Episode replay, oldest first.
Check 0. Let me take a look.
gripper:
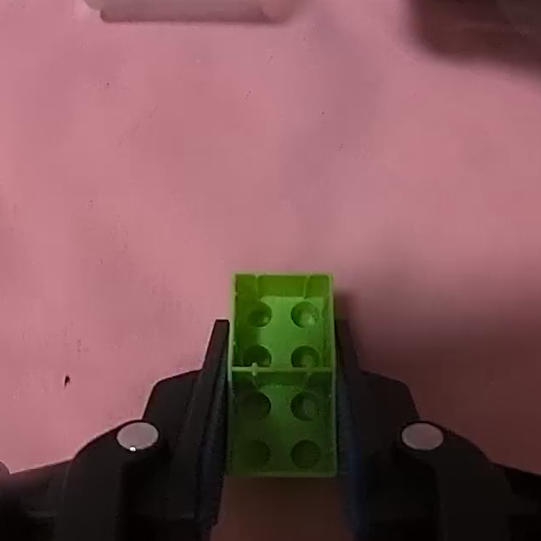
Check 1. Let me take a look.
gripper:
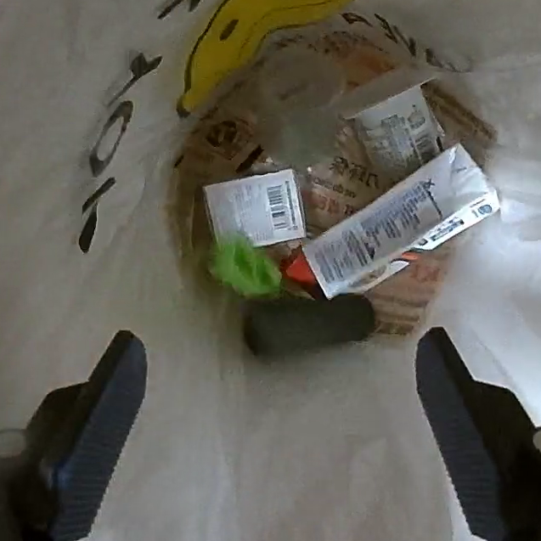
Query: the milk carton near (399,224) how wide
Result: 4.0 cm
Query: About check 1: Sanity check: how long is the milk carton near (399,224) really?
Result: 11.9 cm
